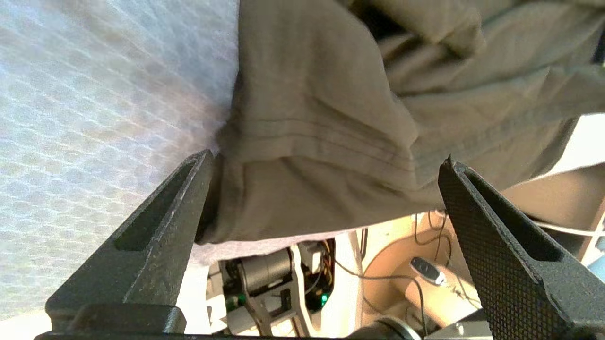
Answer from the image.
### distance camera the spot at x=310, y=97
About 162 millimeters.

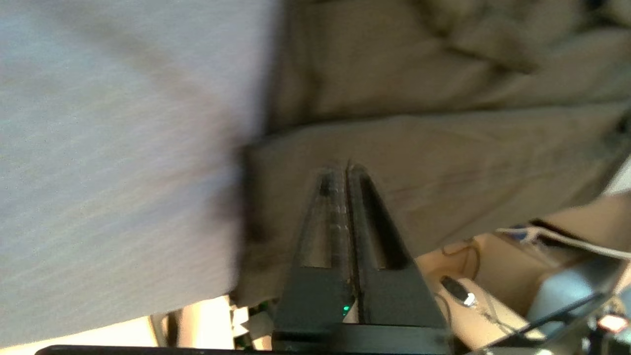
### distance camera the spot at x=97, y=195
About 131 millimeters.

